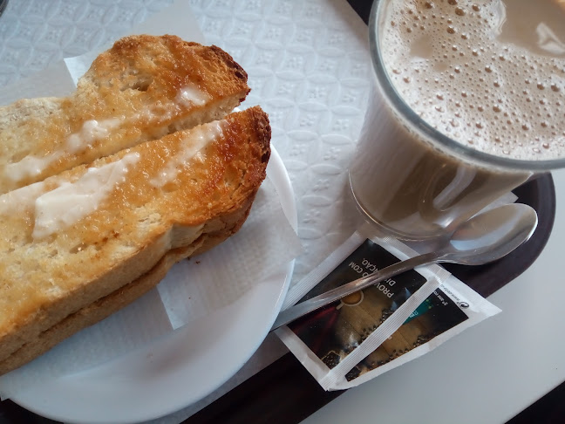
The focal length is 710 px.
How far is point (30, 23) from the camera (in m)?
0.355
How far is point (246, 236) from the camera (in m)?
0.297
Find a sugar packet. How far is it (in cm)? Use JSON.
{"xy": [376, 312], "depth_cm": 29.3}
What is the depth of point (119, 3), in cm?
36.5
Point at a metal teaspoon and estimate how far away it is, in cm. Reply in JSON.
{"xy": [454, 250], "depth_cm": 30.8}
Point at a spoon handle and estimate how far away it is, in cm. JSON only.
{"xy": [351, 289], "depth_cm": 29.6}
